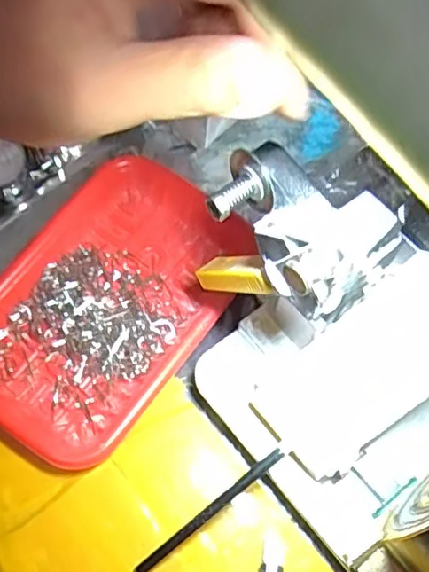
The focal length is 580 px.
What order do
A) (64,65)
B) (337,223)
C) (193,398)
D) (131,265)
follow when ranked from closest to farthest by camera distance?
(64,65) → (337,223) → (193,398) → (131,265)

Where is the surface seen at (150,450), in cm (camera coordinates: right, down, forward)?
(-3.4, 8.6, 29.4)

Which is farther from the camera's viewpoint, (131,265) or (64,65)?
(131,265)

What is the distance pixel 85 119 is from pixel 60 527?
19.2 cm

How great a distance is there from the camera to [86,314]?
322 mm

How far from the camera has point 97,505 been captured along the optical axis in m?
0.272

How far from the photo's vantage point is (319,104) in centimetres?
40.8

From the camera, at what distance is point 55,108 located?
0.180 m

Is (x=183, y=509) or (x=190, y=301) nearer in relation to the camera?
(x=183, y=509)

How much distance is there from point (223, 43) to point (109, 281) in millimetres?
182

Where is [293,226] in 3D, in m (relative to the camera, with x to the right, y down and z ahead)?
(0.027, -0.019, 0.204)

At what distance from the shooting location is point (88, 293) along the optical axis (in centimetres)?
33.0

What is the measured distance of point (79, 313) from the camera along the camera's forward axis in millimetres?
323

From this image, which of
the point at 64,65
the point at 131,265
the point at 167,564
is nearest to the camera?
the point at 64,65

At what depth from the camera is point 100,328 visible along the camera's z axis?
318mm

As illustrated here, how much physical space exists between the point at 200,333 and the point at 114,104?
0.154m

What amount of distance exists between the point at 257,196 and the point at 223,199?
0.016 m

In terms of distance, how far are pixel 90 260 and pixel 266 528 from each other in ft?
0.586

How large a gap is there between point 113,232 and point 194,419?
0.412 feet

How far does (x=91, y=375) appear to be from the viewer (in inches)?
12.10

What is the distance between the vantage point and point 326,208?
207 mm

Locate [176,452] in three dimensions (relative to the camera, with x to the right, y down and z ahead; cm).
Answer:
(-2.0, 8.8, 29.7)

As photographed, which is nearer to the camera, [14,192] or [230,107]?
[230,107]
